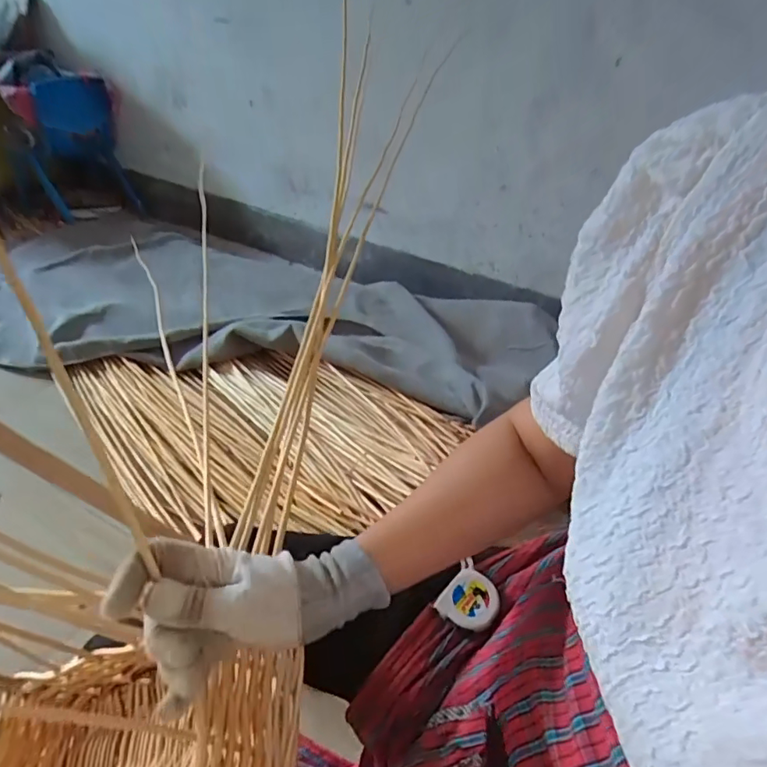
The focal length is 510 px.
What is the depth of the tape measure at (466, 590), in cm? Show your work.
Opposite edges: (472, 560), (438, 613)
Physical size ≈ 6.0 cm
Size in the image = √((472 - 438)² + (613 - 560)²) = 63 px
Distance from the camera = focal length × physical size / size in the image = 510 × 6.0 / 63 = 48.6 cm
